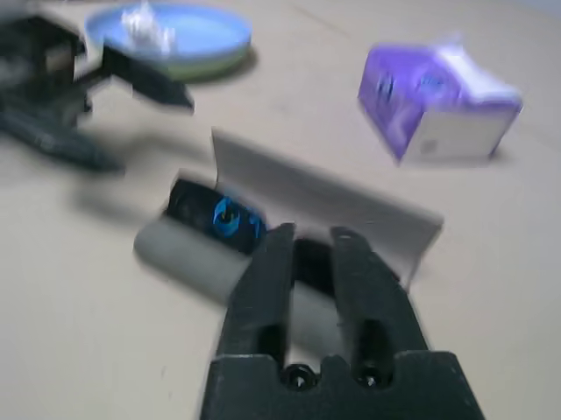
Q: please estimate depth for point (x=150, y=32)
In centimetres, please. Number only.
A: 35.0
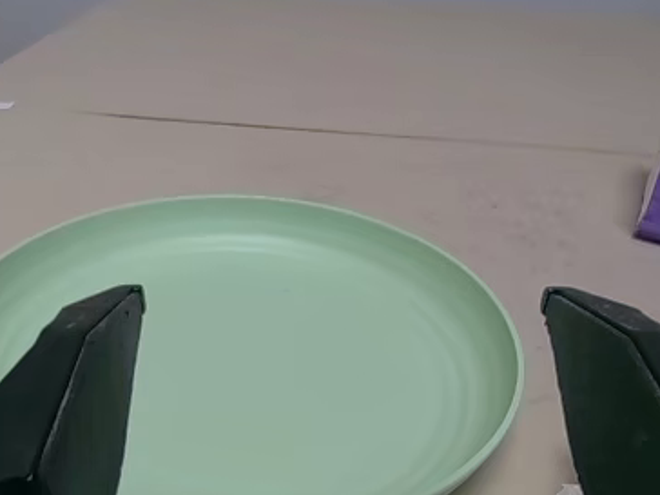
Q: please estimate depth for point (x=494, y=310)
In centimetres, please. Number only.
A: 25.9
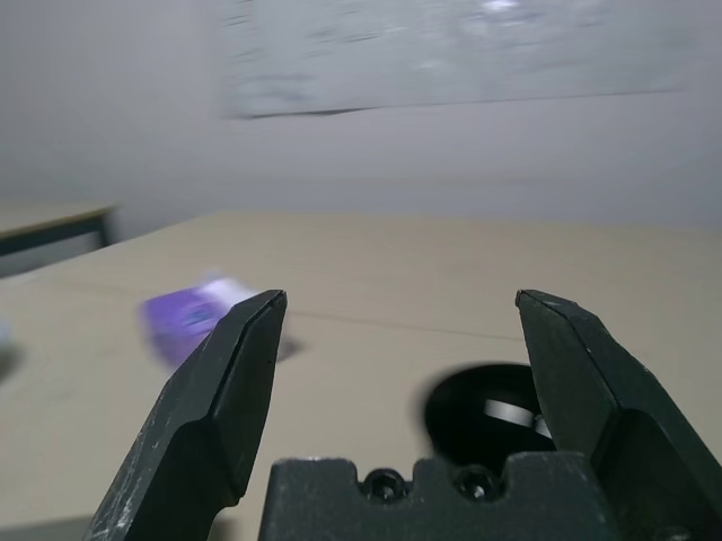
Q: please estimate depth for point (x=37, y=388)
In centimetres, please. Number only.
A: 42.3
